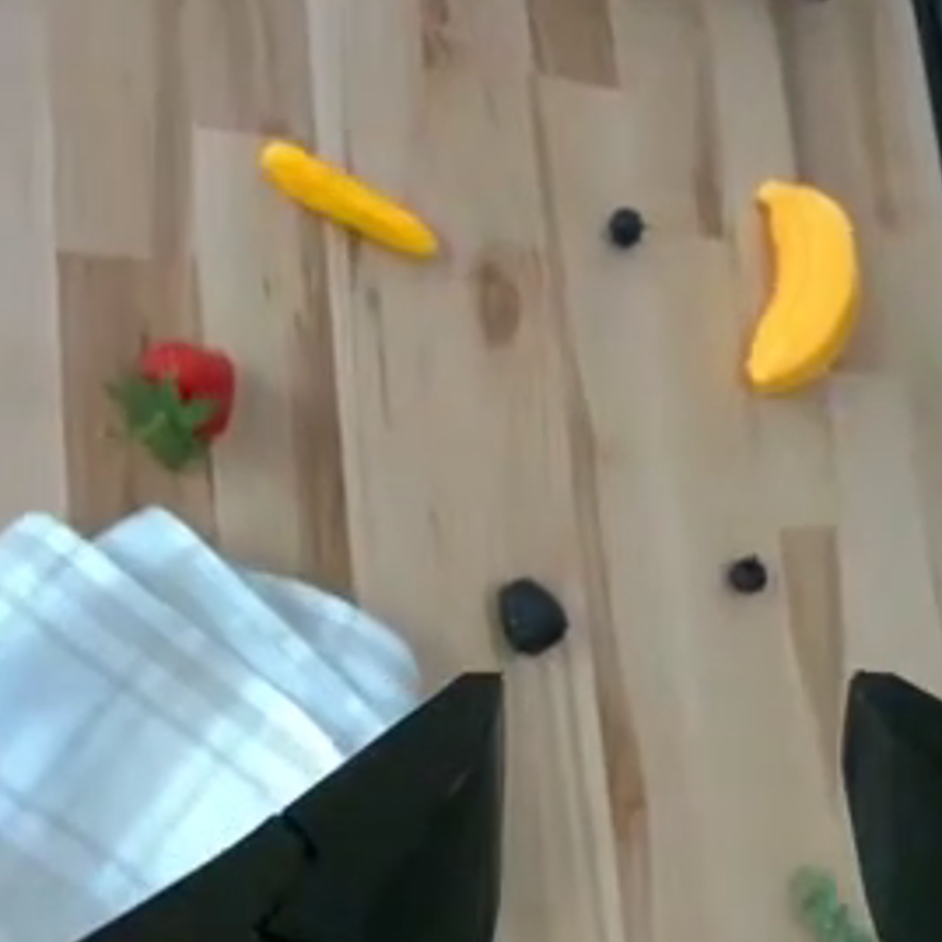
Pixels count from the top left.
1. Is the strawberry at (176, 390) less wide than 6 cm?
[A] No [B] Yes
[B]
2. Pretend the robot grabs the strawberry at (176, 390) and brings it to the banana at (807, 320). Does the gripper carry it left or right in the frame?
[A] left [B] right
[B]
